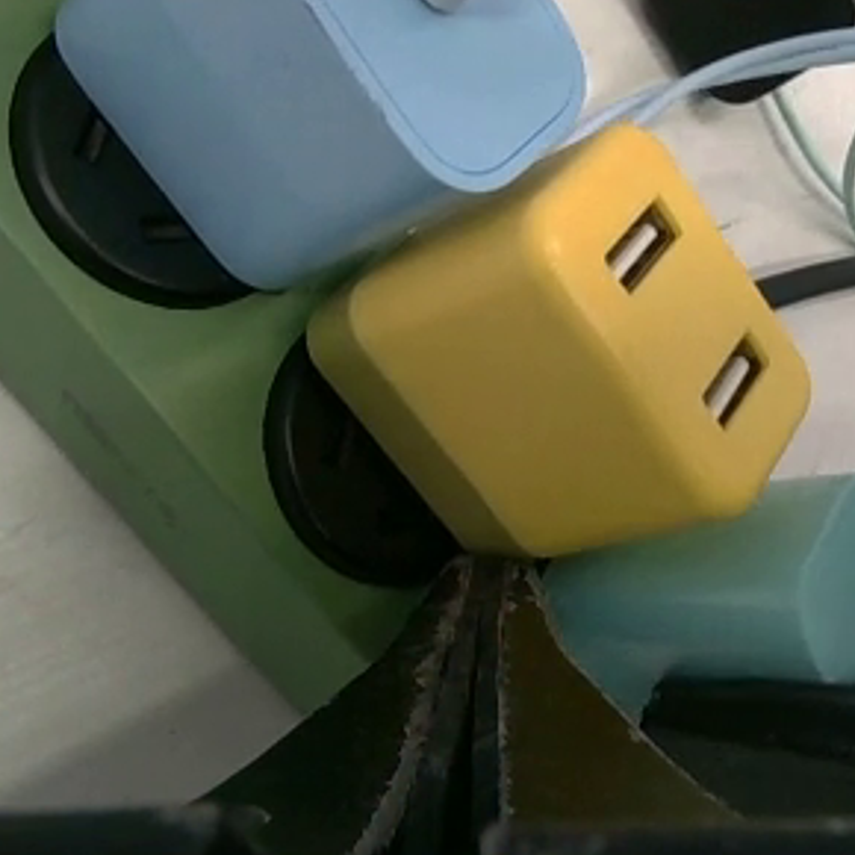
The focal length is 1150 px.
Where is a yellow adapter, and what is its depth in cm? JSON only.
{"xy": [570, 364], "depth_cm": 11.2}
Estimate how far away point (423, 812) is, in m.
0.075
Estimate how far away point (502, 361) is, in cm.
11.6
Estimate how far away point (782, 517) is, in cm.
13.2
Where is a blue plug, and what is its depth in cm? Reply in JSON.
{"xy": [313, 113], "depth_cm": 10.6}
